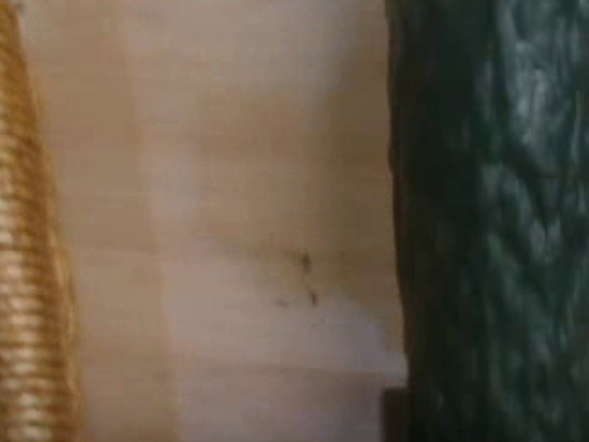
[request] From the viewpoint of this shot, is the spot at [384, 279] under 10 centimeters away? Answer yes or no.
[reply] no
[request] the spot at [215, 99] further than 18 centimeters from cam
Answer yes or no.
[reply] yes
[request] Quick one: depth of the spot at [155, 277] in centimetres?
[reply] 25.1
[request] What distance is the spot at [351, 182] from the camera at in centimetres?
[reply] 24.5
